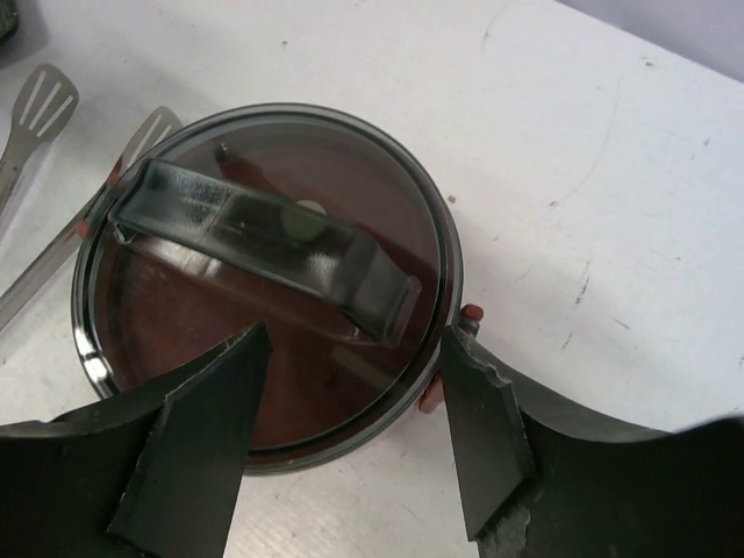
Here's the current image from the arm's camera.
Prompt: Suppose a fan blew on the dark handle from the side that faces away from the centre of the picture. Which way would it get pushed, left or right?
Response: right

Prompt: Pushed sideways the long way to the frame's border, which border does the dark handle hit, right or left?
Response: right

